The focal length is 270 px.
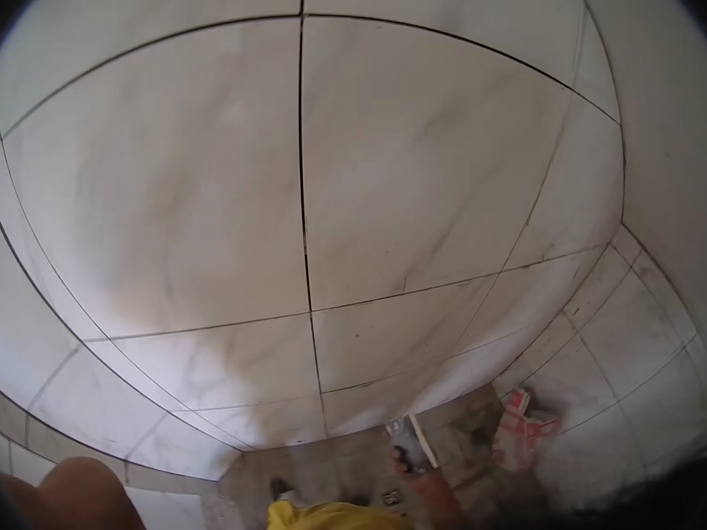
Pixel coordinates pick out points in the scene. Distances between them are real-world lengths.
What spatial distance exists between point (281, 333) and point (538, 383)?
1.187m

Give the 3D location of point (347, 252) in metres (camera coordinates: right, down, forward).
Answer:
(-0.008, -0.016, 0.366)

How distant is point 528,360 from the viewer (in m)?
1.192

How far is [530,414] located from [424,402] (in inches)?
21.59

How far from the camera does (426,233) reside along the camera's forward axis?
382 millimetres

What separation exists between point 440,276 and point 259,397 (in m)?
0.540

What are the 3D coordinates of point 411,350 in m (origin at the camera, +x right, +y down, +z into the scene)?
(0.149, 0.220, 0.669)

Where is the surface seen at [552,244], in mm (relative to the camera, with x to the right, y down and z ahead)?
(487, -50, 537)

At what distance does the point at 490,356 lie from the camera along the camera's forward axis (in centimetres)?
100.9

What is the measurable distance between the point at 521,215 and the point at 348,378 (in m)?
0.567

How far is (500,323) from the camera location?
0.767m

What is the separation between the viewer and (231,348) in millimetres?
443

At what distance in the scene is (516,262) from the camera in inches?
20.69

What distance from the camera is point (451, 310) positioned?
57.8 centimetres

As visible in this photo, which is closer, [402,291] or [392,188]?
[392,188]

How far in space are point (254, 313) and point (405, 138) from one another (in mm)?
316

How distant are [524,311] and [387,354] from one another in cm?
51.9

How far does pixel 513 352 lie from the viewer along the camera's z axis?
114.1 centimetres

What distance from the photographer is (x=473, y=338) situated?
752 mm
